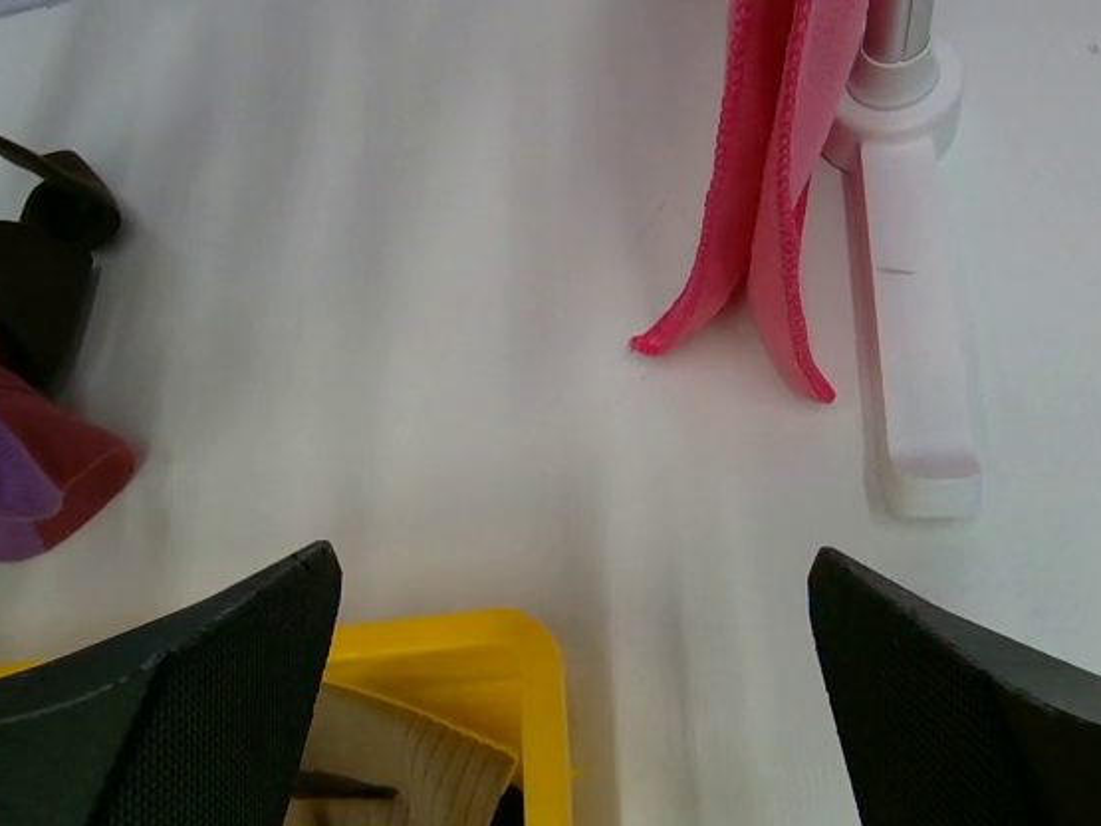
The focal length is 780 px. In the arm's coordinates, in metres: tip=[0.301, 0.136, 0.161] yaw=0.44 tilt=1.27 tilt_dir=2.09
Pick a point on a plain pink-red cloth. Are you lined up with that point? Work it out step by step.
Plain pink-red cloth: pixel (792, 48)
Spot straight below the gripper: (679, 673)
Error right in the image ≈ 0.053 m
Error up in the image ≈ 0.110 m
Image right, in the arm's axes = (cos(yaw), sin(yaw)) = (cos(0.44), sin(0.44)) = (0.905, 0.426)
Image up, in the arm's axes = (-sin(yaw), cos(yaw)) = (-0.426, 0.905)
Move = error right × image right + error up × image up = 0.053 × (0.905, 0.426) + 0.110 × (-0.426, 0.905) = (0.001, 0.122) m
New position = tip + move = (0.301, 0.136) + (0.001, 0.122) = (0.302, 0.258) m
Distance to move = √(0.001² + 0.122²) = 0.122 m
Lined up (within 0.02 m)? 0.122 ≥ 0.02, so no
